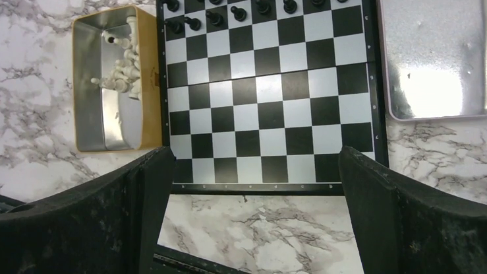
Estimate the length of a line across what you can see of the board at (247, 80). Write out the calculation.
Actual span ≈ 27.6 cm
Endpoints: (161, 86), (380, 71)
Span in pixels = √((380 - 161)² + (86 - 71)²) = 220 px
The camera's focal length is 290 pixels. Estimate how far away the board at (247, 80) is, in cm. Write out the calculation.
Depth = focal length × actual span / span in pixels = 290 × 27.6 / 220 = 36.4 cm
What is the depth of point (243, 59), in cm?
34.9
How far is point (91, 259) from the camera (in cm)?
8.0
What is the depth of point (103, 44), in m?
0.44
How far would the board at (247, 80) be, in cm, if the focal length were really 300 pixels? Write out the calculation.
Depth = focal length × actual span / span in pixels = 300 × 27.6 / 220 = 37.6 cm
